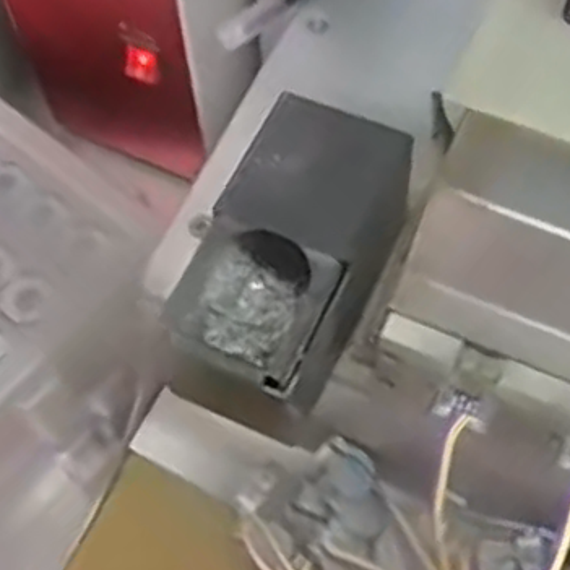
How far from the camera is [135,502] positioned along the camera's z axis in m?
0.47

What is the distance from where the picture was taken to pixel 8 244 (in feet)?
1.62

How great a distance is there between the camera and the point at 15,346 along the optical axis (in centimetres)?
45.9

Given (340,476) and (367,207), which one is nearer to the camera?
(367,207)

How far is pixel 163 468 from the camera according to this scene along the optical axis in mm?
480

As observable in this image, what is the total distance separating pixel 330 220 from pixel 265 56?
145 mm

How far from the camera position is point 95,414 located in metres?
0.52

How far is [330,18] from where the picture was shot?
1.538ft

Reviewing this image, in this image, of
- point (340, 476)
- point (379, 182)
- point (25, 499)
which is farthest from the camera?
point (25, 499)

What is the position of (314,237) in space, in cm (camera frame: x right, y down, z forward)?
(1.1, -1.7, 34.9)

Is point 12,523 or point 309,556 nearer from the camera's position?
point 309,556

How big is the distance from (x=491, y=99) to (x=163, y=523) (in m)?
0.27

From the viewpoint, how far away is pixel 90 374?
0.47m

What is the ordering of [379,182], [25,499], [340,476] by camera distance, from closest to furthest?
[379,182], [340,476], [25,499]

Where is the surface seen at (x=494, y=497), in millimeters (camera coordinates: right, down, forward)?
(95, 96, 434)

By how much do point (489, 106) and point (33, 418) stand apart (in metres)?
0.26

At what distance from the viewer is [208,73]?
0.49 m

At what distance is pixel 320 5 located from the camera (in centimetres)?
47.2

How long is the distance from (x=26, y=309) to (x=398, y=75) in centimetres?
21.4

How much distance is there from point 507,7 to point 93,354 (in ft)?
0.81

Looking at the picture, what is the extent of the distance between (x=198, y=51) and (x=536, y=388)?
0.25 m

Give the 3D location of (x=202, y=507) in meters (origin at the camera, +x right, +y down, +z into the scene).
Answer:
(-0.042, 0.113, 0.490)

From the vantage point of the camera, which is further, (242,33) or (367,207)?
(242,33)
